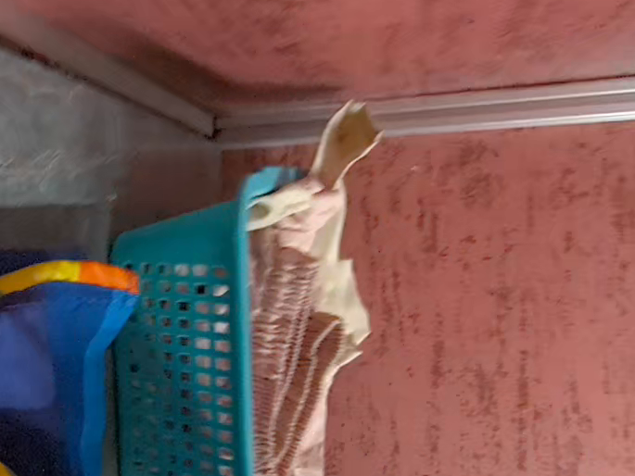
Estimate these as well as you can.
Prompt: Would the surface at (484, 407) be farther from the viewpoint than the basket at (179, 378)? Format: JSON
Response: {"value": true}

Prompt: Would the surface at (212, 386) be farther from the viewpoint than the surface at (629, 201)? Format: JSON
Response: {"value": false}

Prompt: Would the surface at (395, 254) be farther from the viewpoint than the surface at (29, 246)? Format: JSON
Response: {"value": true}

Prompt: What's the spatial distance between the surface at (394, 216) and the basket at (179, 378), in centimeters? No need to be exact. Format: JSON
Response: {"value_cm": 38}

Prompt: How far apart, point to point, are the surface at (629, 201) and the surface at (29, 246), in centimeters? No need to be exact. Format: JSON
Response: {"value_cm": 58}

